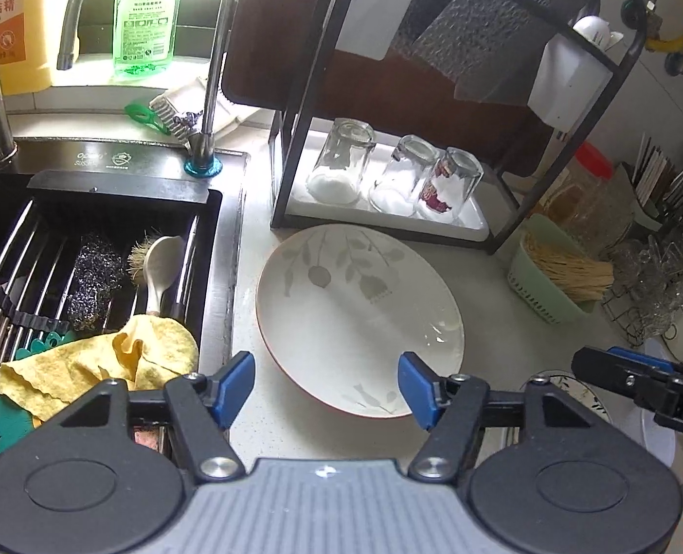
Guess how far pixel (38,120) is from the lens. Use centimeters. 35.2 cm.
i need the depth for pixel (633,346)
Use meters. 0.476 m.
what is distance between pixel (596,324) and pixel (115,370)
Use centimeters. 62.5 cm.
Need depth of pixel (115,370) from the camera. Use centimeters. 26.1 cm.
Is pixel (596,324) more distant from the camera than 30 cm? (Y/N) Y.
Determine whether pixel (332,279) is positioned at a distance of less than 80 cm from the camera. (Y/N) Y.
